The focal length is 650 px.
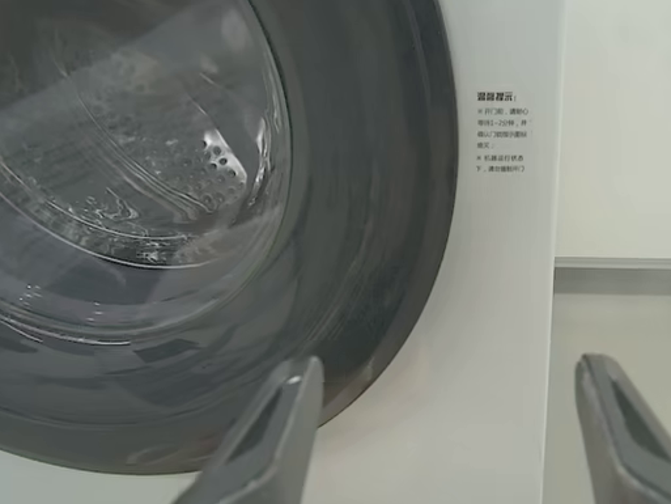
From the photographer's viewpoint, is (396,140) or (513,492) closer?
(396,140)

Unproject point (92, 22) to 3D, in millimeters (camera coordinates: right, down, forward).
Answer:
(-143, -136, 450)

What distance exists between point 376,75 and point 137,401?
27.9cm

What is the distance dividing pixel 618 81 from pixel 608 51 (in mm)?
43

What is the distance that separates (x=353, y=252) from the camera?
1.335ft

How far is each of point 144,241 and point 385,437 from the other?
224 millimetres

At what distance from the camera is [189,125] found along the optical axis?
46.2cm

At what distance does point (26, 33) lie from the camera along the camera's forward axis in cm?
46.4

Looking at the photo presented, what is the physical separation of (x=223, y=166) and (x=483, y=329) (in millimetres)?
205

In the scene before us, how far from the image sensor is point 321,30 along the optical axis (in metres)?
0.37

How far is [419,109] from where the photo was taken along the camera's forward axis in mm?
367

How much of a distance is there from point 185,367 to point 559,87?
0.30 m

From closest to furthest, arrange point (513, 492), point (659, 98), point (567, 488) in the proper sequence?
point (513, 492)
point (567, 488)
point (659, 98)

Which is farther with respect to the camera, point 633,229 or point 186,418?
point 633,229

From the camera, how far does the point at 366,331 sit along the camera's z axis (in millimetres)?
418

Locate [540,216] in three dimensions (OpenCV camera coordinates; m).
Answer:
(0.129, -0.024, 0.401)

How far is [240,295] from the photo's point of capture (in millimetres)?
450

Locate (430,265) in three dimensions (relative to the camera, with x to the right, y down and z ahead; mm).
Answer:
(58, 7, 397)

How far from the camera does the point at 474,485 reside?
1.615 feet

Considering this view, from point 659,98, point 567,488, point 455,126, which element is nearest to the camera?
point 455,126

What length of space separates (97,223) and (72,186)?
28mm

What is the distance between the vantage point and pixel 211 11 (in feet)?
1.34

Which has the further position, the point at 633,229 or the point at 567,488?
the point at 633,229
